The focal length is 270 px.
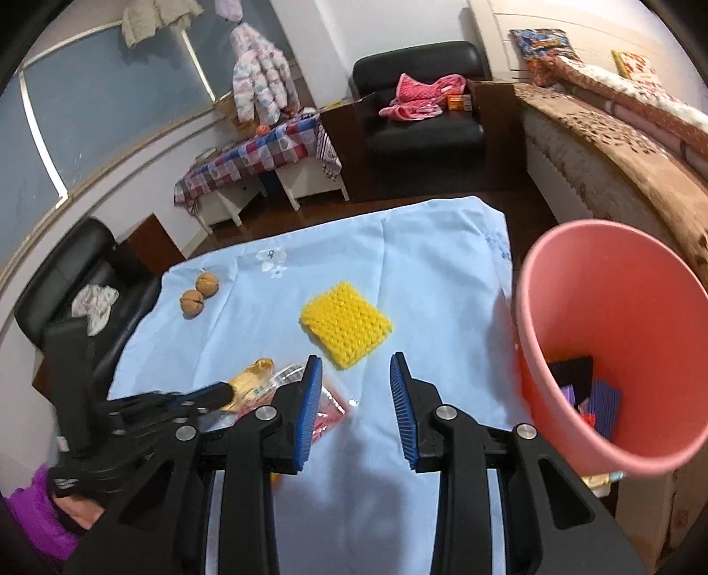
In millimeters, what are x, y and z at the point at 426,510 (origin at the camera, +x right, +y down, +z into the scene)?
(42, 128, 117)

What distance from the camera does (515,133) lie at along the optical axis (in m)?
0.88

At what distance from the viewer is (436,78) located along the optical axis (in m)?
1.13

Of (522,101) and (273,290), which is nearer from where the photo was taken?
(273,290)

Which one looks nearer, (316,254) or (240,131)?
(316,254)

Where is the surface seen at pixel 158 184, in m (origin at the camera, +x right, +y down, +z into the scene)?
(-1.417, -0.773, 1.469)

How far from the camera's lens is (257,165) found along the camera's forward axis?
1372 millimetres

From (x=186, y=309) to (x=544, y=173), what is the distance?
1146mm

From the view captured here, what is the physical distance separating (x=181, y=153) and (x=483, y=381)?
232.1 centimetres

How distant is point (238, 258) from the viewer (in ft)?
1.18

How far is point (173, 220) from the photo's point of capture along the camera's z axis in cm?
164.9

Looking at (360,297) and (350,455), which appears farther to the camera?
(360,297)

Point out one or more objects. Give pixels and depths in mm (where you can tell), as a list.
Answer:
- checked side table (256, 155): 1315 mm
- pink bin (597, 309)
- black armchair (421, 124): 1064 mm
- peel (254, 376): 212 mm
- patterned sofa (620, 155)

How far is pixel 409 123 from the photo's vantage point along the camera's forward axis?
110.8 centimetres

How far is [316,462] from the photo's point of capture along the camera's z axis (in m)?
0.16

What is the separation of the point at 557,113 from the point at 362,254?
0.83 metres

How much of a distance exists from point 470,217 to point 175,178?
6.982 feet

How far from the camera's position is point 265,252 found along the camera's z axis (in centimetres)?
34.2
